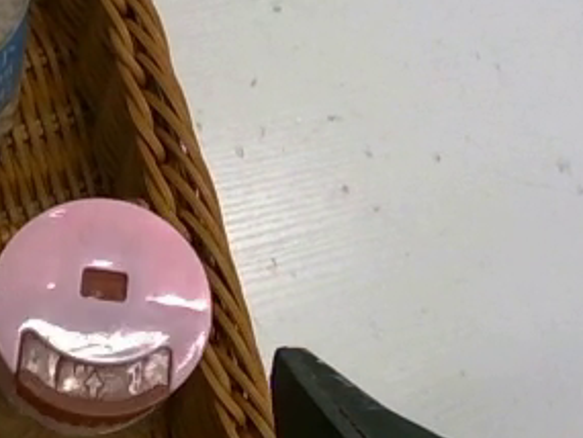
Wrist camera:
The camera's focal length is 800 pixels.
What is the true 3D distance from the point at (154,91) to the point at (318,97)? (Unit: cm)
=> ~11 centimetres
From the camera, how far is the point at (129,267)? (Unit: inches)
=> ~6 inches
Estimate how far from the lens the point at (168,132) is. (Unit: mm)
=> ~235 millimetres
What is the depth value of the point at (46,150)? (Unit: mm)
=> ~273 millimetres
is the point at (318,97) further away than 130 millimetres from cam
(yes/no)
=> yes
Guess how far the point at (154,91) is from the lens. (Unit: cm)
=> ~24 centimetres
